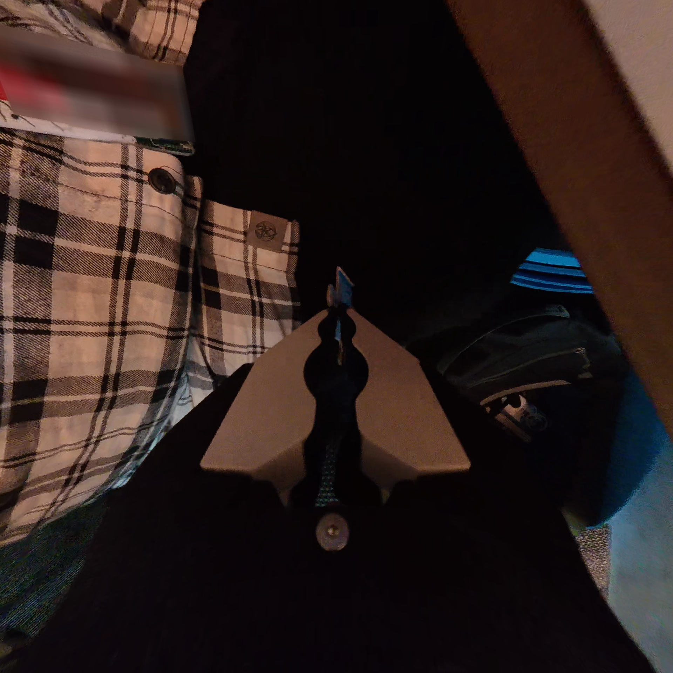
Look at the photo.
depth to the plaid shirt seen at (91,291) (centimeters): 12.9
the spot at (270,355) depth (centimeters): 9.7
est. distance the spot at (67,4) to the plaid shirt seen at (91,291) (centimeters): 12.8
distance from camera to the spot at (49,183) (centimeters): 11.5
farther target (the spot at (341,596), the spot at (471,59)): spot at (471,59)
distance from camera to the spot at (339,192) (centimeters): 16.1
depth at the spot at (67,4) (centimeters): 12.6
